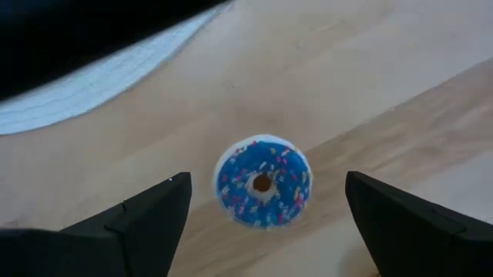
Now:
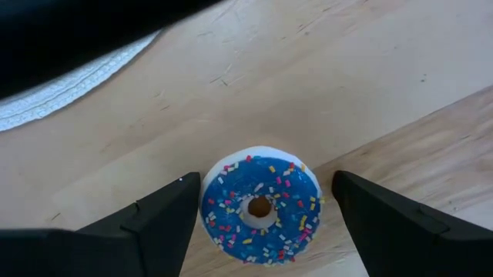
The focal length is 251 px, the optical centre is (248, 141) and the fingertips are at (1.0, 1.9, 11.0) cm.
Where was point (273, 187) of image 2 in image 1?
[274, 164]
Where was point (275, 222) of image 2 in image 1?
[275, 193]
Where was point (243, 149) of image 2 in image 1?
[248, 137]
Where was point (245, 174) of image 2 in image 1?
[252, 155]
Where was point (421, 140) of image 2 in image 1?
[383, 130]
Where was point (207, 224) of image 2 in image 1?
[221, 198]
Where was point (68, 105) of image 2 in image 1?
[99, 105]
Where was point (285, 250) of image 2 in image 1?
[283, 214]
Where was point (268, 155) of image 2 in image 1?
[270, 141]
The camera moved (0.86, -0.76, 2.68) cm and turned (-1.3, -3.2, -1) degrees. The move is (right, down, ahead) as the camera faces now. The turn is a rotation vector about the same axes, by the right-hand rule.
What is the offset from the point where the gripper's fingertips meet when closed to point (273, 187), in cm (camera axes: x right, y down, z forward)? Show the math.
Same point in image 1: (274, 164)
Lens distortion: small
Without the rotation = (274, 164) rotated by (1.3, 3.2, 1) degrees = (288, 159)
Parallax in y = 159 − 187 = -28 px
Pixels from centre = 159 − 141 = 18 px
Depth = (focal length × move down − pixels from centre × move ahead) / parallax = (251 × (-0.76) − 18 × 2.68) / (-28) = (-190.76 − 48.24) / (-28) = -239 / (-28) = 8.5 cm
Right of the camera = (x − centre x) × depth / focal length = (273 − 248) × 8.5 / 251 = 0.8 cm
Down from the camera = (y − centre y) × depth / focal length = (187 − 141) × 8.5 / 251 = 1.6 cm
From the fingertips = (right, down, depth) − fingertips = (0.8, 1.6, 8.5) − (1.0, 1.9, 11.0) = (-0.2, -0.3, -2.5) cm
Between the fingers? maybe
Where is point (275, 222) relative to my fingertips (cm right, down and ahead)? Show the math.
Same point in image 1: (275, 193)
Lens distortion: small
Without the rotation = (275, 193) rotated by (1.3, 3.2, 1) degrees = (288, 188)
Parallax in y = 188 − 222 = -34 px
Pixels from centre = 188 − 141 = 47 px
Depth = (focal length × move down − pixels from centre × move ahead) / parallax = (251 × (-0.76) − 47 × 2.68) / (-34) = (-190.76 − 125.96) / (-34) = -316.72 / (-34) = 9.3 cm
Right of the camera = (x − centre x) × depth / focal length = (275 − 248) × 9.3 / 251 = 1.0 cm
Down from the camera = (y − centre y) × depth / focal length = (222 − 141) × 9.3 / 251 = 3.0 cm
From the fingertips = (right, down, depth) − fingertips = (1.0, 3.0, 9.3) − (1.0, 1.9, 11.0) = (0.0, 1.1, -1.7) cm
Between the fingers? yes
